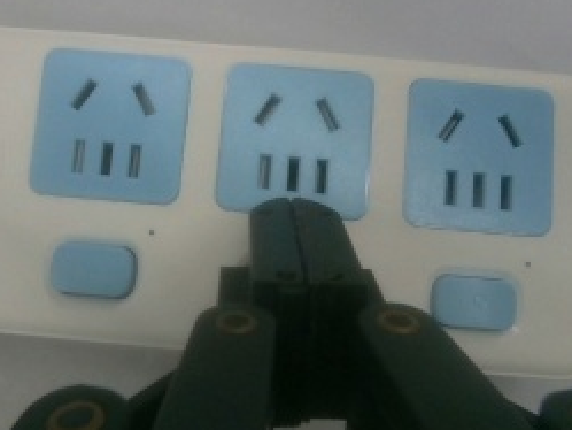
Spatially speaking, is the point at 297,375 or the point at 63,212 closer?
the point at 297,375

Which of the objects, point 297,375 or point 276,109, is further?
point 276,109

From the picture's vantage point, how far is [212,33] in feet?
0.47

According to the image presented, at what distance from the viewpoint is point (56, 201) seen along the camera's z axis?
0.351 ft

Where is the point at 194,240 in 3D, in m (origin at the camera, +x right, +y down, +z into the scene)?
(-0.020, 0.006, 0.109)

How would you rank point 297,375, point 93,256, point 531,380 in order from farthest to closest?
point 531,380
point 93,256
point 297,375

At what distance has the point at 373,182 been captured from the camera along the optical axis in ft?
0.37

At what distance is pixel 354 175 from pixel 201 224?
36 mm

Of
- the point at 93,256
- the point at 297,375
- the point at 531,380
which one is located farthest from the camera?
the point at 531,380

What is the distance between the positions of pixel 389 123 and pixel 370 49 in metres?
0.04

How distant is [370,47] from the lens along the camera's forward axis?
0.486 ft

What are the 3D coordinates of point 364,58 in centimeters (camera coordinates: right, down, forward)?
(1.8, -3.6, 11.7)

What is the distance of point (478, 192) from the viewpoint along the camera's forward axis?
4.55 inches

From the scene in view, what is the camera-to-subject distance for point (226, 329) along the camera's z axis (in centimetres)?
6.9

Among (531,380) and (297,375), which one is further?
(531,380)

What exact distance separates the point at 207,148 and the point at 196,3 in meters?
0.06

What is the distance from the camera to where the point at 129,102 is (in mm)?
110

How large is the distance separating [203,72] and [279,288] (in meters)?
0.06

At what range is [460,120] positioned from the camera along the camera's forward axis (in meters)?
0.12

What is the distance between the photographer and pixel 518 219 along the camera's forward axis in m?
0.12

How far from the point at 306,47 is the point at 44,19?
0.253 feet

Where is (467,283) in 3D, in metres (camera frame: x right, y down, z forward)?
(0.039, 0.015, 0.112)

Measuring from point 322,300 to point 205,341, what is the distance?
1.9cm
